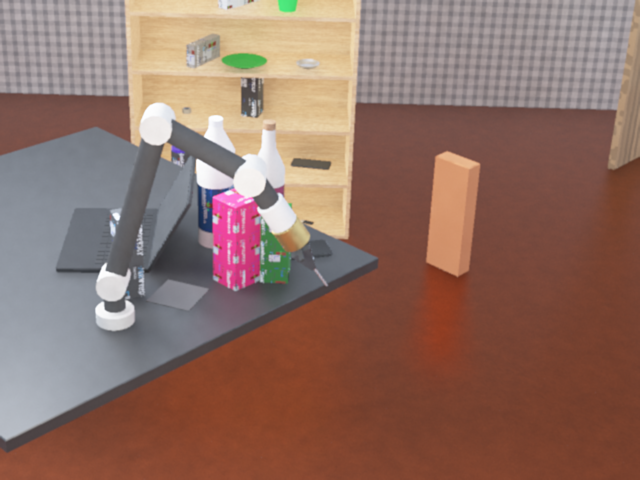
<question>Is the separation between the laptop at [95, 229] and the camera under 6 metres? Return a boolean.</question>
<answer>True</answer>
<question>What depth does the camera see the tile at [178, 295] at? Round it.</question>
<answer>About 2.5 metres</answer>
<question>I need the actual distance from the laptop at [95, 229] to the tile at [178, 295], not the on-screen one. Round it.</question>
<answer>About 0.4 metres</answer>
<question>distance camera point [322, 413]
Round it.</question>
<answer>About 3.4 metres</answer>
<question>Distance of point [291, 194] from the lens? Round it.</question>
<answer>About 4.6 metres</answer>
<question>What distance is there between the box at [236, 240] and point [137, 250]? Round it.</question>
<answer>About 0.2 metres</answer>
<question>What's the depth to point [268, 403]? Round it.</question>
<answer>About 3.5 metres</answer>
